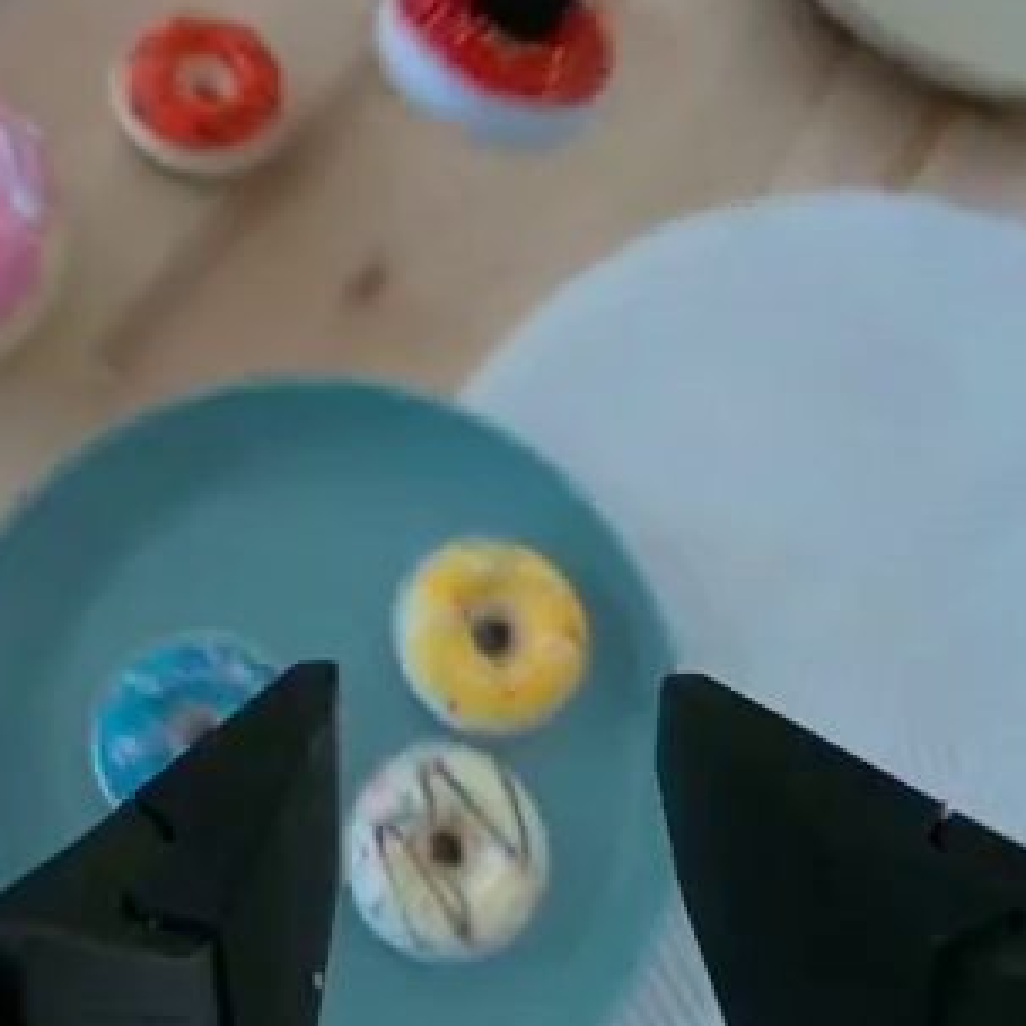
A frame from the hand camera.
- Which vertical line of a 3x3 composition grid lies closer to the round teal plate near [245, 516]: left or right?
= left
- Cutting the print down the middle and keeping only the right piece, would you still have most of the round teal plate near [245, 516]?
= no
